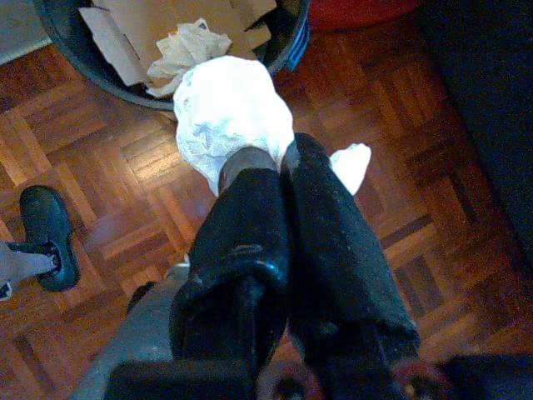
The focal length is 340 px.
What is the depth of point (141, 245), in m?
0.640
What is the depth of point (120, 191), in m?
0.625
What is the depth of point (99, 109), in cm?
60.4
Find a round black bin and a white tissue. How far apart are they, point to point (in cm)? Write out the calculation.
Round black bin: pixel (65, 27), depth ≈ 37.7 cm
White tissue: pixel (230, 108), depth ≈ 8.7 cm
Gap across the image ≈ 27.2 cm
Depth gap = 37.7 - 8.7 = 29.0 cm
Total distance = √(gap across the image² + depth gap²) = √(27.2² + 29.0²) = 39.8 cm
